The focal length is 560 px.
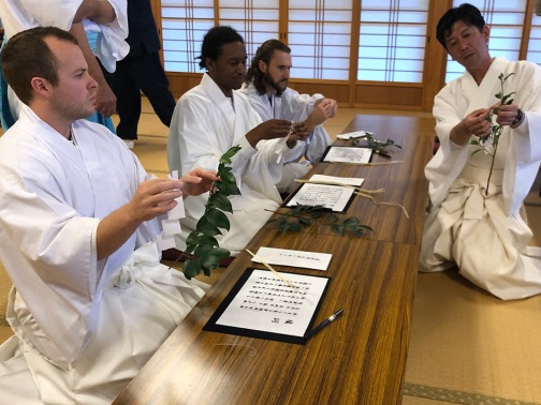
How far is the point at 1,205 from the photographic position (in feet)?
5.01

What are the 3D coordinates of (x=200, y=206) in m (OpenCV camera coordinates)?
(-0.39, 0.02, 3.11)

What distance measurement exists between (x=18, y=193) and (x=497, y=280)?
217 centimetres

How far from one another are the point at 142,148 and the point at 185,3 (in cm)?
324

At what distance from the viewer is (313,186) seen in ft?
8.52

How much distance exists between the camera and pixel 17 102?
226 cm

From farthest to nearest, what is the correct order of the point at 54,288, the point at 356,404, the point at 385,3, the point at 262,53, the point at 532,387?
the point at 385,3
the point at 262,53
the point at 532,387
the point at 54,288
the point at 356,404

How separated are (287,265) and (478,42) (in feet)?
6.01

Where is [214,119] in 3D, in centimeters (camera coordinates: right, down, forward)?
(-30, -45, 300)

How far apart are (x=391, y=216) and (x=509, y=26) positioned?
5.57m

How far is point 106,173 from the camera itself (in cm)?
187

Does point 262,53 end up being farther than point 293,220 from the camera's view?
Yes

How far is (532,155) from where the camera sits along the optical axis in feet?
9.05

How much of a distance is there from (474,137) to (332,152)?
0.80m

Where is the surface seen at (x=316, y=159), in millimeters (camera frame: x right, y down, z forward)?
(325, -308, 3948)

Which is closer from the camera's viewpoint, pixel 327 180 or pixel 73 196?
pixel 73 196

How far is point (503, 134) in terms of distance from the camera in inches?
116

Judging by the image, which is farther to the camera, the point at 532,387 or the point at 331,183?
the point at 331,183

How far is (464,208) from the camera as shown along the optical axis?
2.99m

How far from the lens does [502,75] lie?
9.53 ft

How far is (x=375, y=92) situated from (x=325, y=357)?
6.50 metres

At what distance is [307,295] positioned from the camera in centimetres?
159

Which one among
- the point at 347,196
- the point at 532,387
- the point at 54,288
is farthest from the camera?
the point at 347,196
